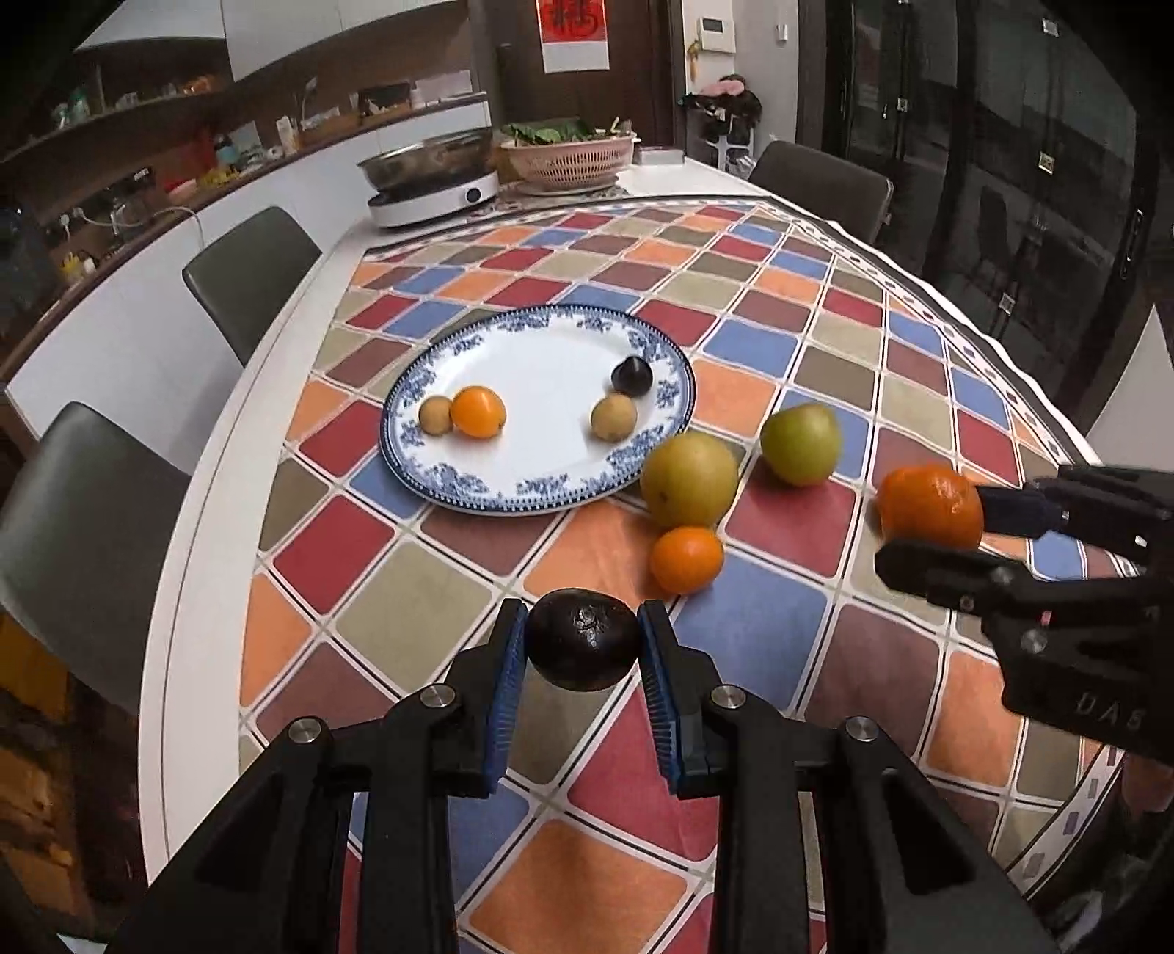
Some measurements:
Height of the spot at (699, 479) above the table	4.0 cm
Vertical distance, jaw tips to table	7.6 cm
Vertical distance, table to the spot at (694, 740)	11.8 cm
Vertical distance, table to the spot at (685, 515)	2.6 cm
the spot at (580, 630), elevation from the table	9.9 cm
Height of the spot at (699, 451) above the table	4.4 cm
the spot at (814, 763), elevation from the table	12.1 cm
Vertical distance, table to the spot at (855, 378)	0.0 cm
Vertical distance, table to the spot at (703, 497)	3.3 cm
